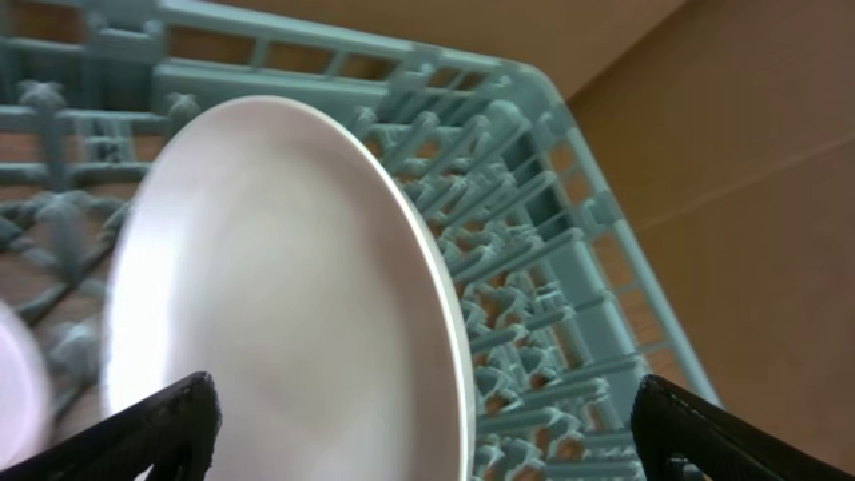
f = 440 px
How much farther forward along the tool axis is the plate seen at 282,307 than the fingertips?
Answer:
60 millimetres
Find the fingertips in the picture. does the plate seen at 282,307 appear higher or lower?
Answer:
higher
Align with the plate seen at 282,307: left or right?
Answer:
left
